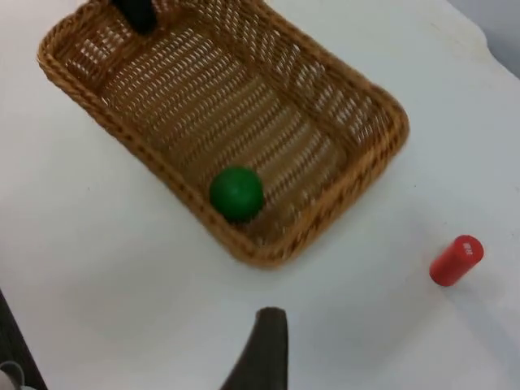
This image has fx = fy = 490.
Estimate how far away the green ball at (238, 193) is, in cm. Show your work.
Physical span ≈ 5.5 cm
Endpoints: (218, 173), (257, 212)
Span in the image = sqrt((257 - 218)^2 + (212 - 173)^2) = 55 px
Distance from the camera = focal length * physical span / span in the image = 490 * 5.5 / 55 = 49.0 cm
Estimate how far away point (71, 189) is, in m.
0.53
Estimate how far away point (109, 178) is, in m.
0.54
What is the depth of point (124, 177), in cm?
54.3
